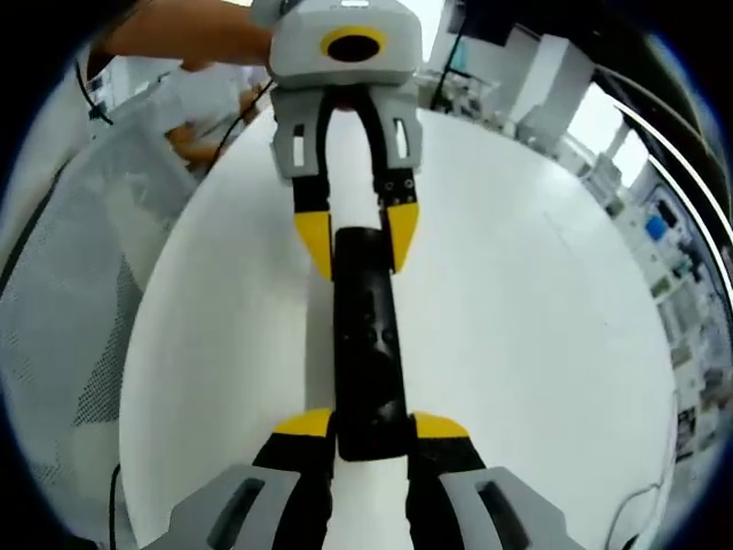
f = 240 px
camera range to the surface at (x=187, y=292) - 17 cm.
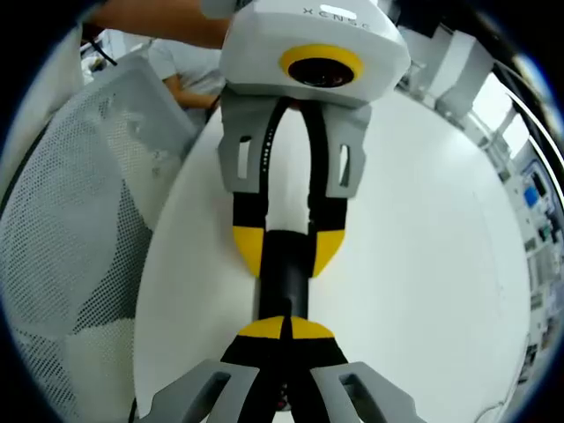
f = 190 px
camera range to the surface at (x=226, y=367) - 5 cm.
